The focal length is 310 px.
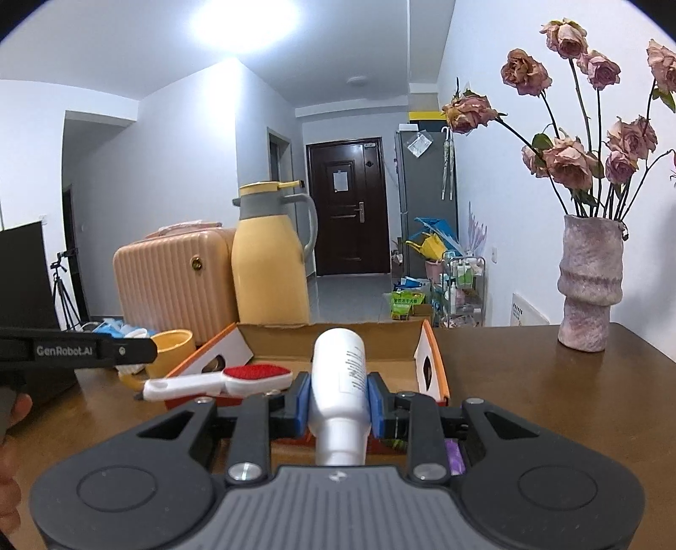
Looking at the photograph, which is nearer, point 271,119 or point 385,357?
point 385,357

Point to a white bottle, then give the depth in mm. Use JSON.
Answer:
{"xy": [339, 381], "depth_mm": 126}

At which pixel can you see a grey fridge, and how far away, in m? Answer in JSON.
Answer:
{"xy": [427, 191], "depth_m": 2.799}

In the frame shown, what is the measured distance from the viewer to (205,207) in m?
2.741

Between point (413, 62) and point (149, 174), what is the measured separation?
9.920 ft

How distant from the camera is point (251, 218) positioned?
53.2 cm

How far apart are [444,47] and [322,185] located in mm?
2897

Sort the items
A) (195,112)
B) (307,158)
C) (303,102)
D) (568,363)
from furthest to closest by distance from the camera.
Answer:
(307,158), (303,102), (195,112), (568,363)

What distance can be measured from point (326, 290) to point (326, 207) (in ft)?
4.455

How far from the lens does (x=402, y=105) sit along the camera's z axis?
3.801 m

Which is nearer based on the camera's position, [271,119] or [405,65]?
[405,65]

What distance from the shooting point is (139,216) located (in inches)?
114.28

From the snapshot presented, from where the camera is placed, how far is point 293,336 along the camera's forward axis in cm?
52.6

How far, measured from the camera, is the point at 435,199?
2804mm

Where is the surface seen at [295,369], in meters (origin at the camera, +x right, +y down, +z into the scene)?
(-0.071, 0.104, 0.504)

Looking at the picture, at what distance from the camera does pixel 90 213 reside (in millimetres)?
3043

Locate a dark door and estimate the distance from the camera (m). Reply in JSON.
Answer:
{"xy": [349, 212], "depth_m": 4.613}

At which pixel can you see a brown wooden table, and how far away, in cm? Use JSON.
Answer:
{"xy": [549, 381], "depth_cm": 38.7}

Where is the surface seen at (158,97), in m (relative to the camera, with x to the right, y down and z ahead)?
(-2.002, -2.298, 2.480)

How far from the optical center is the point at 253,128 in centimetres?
286.4

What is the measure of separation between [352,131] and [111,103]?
3.410 metres
